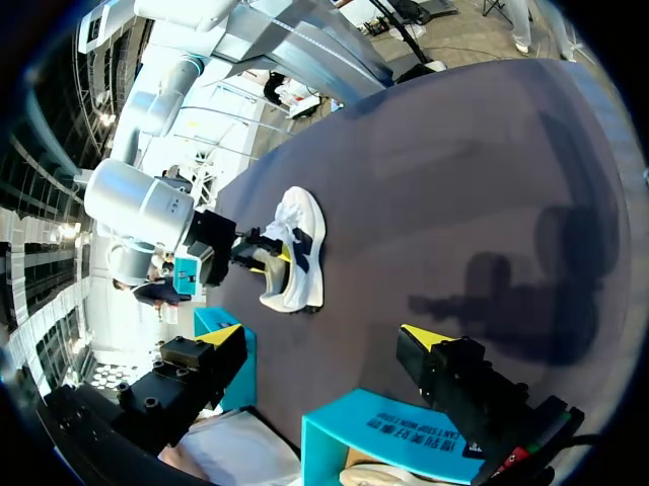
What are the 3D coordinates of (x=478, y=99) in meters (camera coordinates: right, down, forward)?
(0.279, -0.266, 0.237)

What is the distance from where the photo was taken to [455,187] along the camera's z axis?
278mm

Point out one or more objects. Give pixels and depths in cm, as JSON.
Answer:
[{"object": "shoe", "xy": [301, 243], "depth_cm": 43.7}]

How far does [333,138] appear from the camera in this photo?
491mm

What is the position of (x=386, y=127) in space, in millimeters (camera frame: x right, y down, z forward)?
(133, -250, 380)

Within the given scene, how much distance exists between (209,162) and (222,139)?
0.868m

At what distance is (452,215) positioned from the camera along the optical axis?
0.917ft

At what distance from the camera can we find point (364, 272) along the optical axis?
384mm

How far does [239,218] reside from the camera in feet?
2.747

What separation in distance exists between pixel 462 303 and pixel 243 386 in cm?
69.6

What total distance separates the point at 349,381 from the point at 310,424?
0.457ft

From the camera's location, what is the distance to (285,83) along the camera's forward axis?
1.990m

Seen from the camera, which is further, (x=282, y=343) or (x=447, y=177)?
(x=282, y=343)

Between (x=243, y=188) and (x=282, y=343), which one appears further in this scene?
(x=243, y=188)

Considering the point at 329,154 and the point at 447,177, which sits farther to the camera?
the point at 329,154

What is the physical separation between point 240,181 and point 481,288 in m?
0.961

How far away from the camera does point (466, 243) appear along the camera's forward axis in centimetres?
26.0

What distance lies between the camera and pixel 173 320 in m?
5.299
